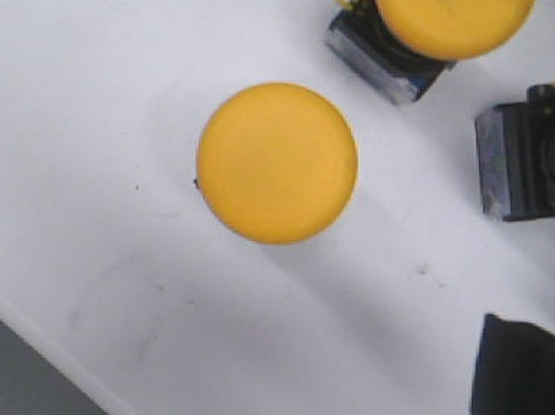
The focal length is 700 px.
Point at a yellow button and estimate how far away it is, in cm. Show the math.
Location: (278, 148)
Edges: (276, 84), (276, 243)
Size in pixels = 243 - 84 = 159 px
Real size: about 3.7 cm
Depth = focal length * real size / size in pixels = 700 * 3.7 / 159 = 16.3 cm
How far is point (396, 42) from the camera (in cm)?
19.4
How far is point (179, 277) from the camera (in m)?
0.24
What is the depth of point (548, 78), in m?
0.24
